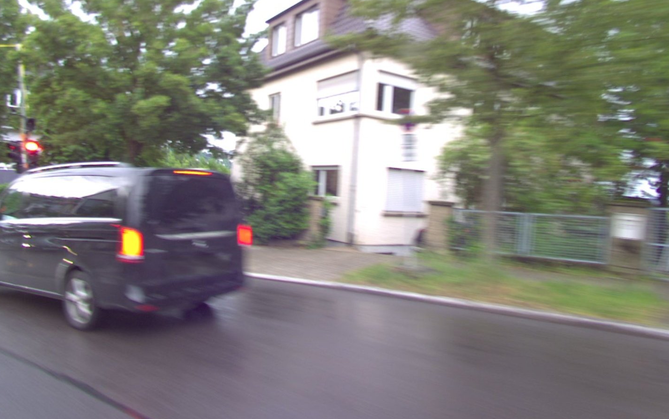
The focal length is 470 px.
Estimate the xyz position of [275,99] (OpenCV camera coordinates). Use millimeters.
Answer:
(-2504, -4501, 19394)

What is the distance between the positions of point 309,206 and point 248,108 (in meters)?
3.26

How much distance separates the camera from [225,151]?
1358 centimetres

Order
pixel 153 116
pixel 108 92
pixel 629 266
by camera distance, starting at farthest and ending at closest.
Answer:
pixel 108 92 → pixel 153 116 → pixel 629 266

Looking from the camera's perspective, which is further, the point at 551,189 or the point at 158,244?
the point at 551,189

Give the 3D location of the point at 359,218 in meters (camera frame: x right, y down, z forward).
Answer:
(0.77, 0.29, 14.73)

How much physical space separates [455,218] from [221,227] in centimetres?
727

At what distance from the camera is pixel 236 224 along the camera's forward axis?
5812 millimetres

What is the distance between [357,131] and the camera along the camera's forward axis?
14.8m

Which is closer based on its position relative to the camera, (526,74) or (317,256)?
(526,74)

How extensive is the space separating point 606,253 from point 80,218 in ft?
33.8

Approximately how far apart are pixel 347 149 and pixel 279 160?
2295mm

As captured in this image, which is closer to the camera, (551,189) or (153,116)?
(153,116)

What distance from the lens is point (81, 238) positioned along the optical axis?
5198mm

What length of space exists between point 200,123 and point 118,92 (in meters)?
2.55

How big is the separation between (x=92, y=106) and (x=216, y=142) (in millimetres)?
3584

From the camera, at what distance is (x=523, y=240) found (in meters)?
12.0

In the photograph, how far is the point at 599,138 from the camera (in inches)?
282

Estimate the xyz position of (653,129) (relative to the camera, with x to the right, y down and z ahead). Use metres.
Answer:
(8.25, -2.02, 12.61)

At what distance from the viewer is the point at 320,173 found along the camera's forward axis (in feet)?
54.7

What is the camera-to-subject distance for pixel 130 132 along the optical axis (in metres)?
13.6

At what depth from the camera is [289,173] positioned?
49.9 ft

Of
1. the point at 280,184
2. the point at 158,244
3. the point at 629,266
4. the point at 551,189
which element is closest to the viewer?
the point at 158,244
